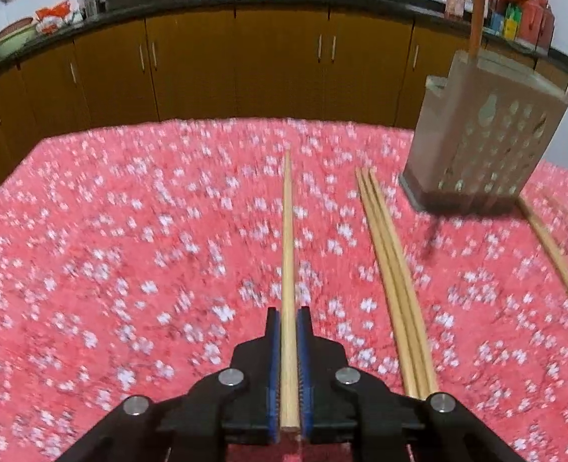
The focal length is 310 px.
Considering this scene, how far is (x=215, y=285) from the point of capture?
19.5cm

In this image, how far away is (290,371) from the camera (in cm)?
9.9

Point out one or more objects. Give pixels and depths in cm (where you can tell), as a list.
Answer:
- red floral tablecloth [89,276]: 19.2 cm
- pale wooden chopstick [287,236]
- perforated utensil holder [485,135]: 19.6 cm

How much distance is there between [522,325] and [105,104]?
160.2cm

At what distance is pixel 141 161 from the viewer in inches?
11.58

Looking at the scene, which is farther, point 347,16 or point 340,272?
point 347,16

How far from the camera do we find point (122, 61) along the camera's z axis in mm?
1064

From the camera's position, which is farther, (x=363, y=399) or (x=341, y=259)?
(x=341, y=259)

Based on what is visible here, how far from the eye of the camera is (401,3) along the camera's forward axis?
1165 mm

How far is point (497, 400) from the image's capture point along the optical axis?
0.445 feet

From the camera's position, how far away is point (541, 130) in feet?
0.611

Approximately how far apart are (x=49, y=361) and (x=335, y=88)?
1377 mm

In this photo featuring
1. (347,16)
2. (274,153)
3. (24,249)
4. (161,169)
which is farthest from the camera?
(347,16)

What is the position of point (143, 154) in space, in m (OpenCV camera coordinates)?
(-0.153, -0.084, 0.305)

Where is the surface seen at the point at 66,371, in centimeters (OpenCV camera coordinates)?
(-13.5, 8.5, 14.1)

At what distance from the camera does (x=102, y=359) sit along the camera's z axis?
0.151 meters

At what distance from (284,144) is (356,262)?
16.4 cm

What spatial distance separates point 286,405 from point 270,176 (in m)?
0.217
